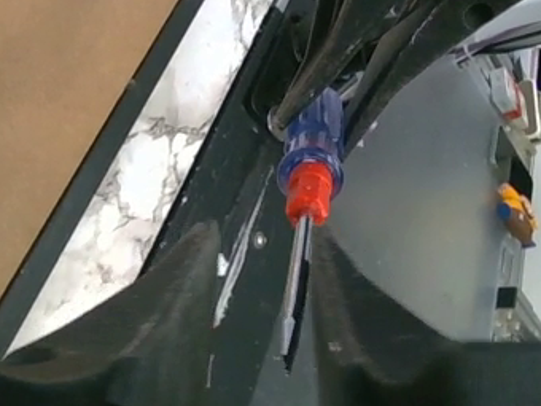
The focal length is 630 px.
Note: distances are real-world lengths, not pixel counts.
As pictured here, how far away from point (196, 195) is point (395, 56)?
0.253 metres

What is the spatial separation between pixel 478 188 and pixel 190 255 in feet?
2.515

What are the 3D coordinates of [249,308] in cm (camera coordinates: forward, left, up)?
(46.2, 1.5, -7.6)

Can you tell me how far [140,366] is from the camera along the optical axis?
0.079 meters

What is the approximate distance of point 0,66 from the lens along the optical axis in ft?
1.063

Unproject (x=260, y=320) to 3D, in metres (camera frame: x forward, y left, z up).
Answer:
(0.470, 0.007, -0.086)

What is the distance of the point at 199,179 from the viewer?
1.445 ft

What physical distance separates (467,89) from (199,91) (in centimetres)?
51.2

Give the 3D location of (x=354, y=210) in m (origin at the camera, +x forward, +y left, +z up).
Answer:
(0.585, -0.078, -0.007)

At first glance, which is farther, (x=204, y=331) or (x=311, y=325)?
(x=311, y=325)

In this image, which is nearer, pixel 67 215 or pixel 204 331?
pixel 204 331

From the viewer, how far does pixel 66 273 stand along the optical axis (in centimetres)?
35.5

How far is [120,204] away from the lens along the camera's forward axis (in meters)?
0.387

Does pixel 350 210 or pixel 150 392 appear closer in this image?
pixel 150 392

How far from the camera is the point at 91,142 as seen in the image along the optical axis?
1.197ft

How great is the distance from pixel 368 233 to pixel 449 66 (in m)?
0.320

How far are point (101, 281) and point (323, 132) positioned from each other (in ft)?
0.703

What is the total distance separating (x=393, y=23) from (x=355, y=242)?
387mm

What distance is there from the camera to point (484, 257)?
0.817m

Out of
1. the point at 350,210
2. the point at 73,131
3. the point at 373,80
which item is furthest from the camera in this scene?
the point at 350,210

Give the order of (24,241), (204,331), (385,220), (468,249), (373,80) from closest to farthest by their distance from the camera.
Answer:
(204,331), (373,80), (24,241), (385,220), (468,249)

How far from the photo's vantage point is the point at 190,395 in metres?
0.116

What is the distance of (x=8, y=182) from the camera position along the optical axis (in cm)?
32.3
